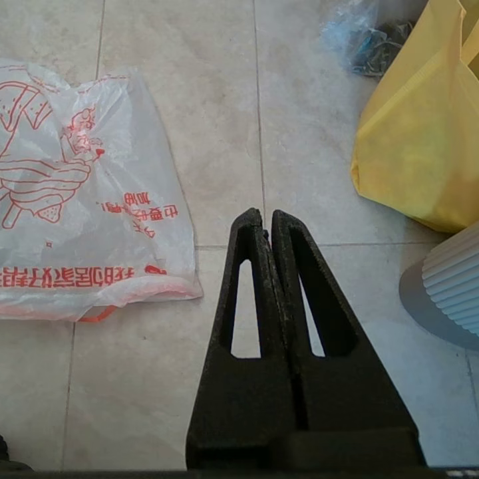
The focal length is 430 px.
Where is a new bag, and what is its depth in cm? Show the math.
Location: (74, 199)
Opposite edges: (59, 320), (81, 83)
Span in the image = sqrt((81 - 59)^2 + (320 - 83)^2) = 238 px
Actual span: about 37.3 cm
Depth = focal length * actual span / span in the image = 430 * 37.3 / 238 = 67.4 cm
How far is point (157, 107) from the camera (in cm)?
77.5
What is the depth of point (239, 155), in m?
0.759
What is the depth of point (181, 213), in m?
0.689
